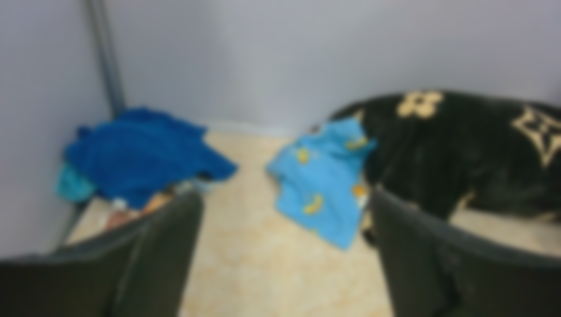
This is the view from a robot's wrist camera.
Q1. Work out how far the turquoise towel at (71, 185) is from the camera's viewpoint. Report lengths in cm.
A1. Approximately 51.1 centimetres.

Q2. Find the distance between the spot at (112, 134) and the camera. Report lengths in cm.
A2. Depth: 52.6 centimetres.

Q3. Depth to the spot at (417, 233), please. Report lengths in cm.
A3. It's about 9.5 centimetres away.

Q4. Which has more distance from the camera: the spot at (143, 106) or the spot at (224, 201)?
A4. Probably the spot at (143, 106).

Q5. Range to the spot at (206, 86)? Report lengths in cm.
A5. 70.2 centimetres or so.

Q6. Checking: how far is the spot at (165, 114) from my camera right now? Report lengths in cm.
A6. Approximately 71.8 centimetres.

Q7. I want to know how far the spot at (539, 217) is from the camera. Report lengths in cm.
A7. 62.9 centimetres or so.

